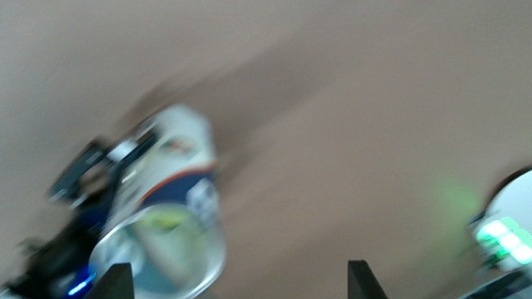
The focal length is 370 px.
Operator: Which horizontal and vertical shift centers the end effector on the can at (167, 190)?
[a] left 6.4 centimeters / up 0.3 centimeters
[b] right 6.4 centimeters / up 0.3 centimeters
Robot: [a]
Operator: How much further along its pointing direction must the tool tip go to reach the level of the can at (167, 190)?
[a] 29.2 centimeters
[b] 12.0 centimeters
[c] 45.6 centimeters
[d] 18.7 centimeters
Robot: [b]
